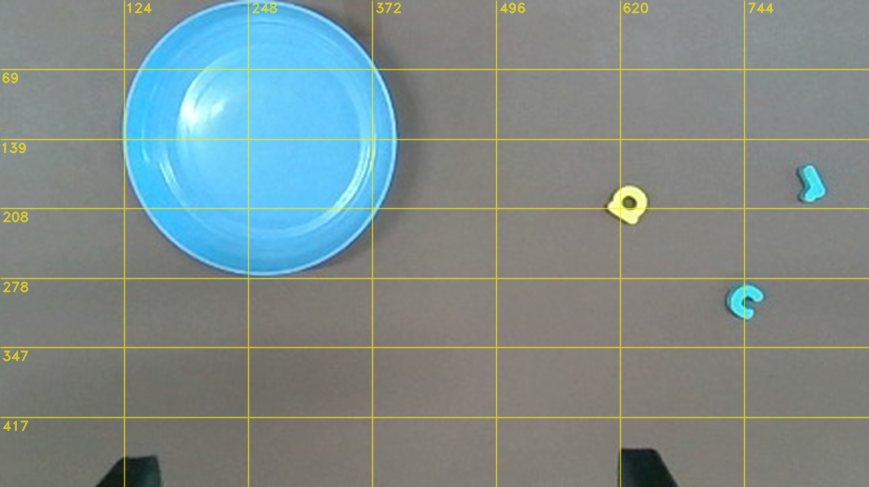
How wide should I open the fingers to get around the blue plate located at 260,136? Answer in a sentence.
My estimate is 19.9 centimetres.
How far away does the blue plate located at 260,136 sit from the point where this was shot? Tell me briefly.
57.5 centimetres or so.
